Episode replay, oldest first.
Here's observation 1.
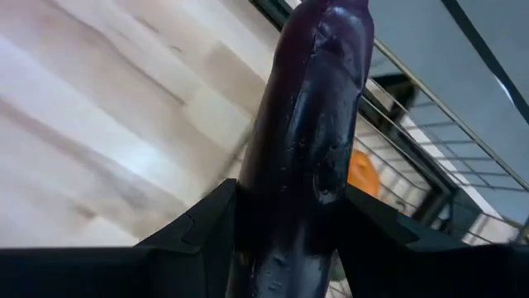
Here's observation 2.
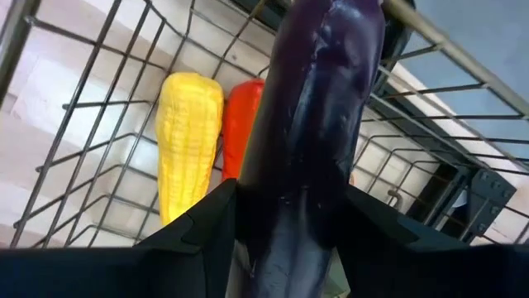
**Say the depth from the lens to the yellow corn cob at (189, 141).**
Estimated at 0.165 metres.

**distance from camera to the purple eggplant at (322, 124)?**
I'd estimate 0.079 metres.

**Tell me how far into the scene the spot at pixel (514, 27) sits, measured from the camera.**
That's 0.244 metres.

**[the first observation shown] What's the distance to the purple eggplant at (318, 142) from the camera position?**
I'd estimate 0.079 metres.

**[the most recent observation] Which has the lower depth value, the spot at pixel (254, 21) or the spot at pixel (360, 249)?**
Closer: the spot at pixel (360, 249)

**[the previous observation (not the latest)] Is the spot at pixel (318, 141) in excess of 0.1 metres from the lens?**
no

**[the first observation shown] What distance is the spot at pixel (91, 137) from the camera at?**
Around 0.266 metres.

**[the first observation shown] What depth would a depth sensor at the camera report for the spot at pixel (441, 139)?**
0.369 metres.

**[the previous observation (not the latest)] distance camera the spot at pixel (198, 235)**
That's 0.063 metres.

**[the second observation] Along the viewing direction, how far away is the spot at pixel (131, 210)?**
I'd say 0.208 metres.

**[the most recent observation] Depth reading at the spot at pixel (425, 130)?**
Estimated at 0.228 metres.

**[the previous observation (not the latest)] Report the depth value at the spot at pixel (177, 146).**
The depth is 0.288 metres.

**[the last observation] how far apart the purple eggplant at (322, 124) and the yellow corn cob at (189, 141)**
Roughly 0.106 metres in a straight line.

